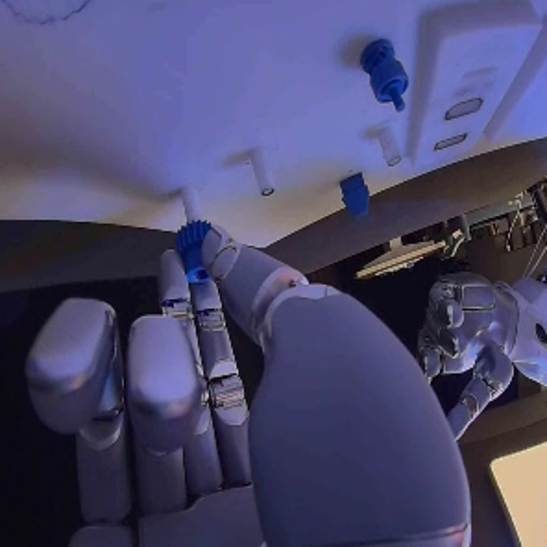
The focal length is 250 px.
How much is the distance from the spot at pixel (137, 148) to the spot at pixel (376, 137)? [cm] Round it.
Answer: 13 centimeters
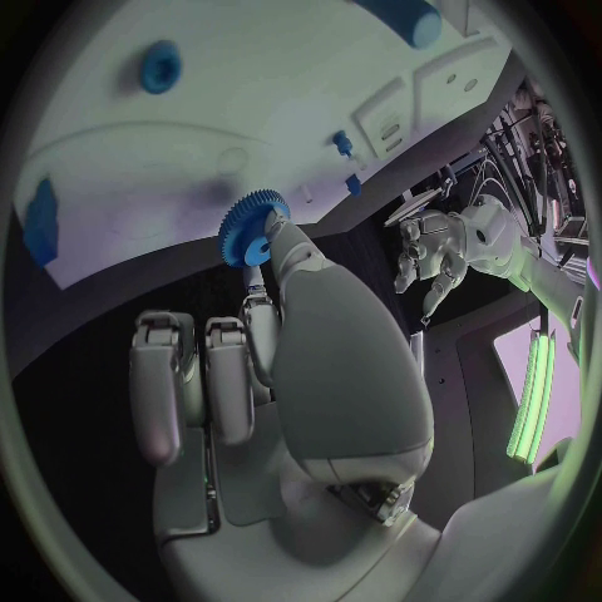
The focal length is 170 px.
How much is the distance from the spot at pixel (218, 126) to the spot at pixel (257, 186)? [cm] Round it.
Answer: 7 centimeters
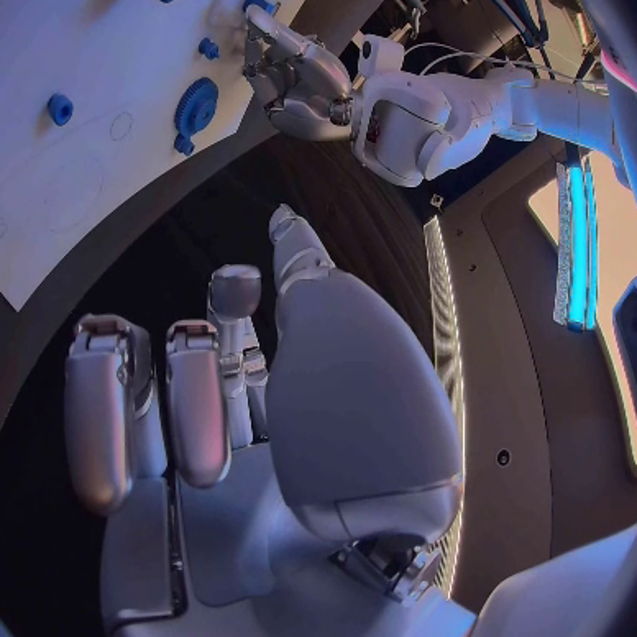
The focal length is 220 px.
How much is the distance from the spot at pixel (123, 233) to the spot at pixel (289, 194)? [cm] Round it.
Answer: 76 centimeters
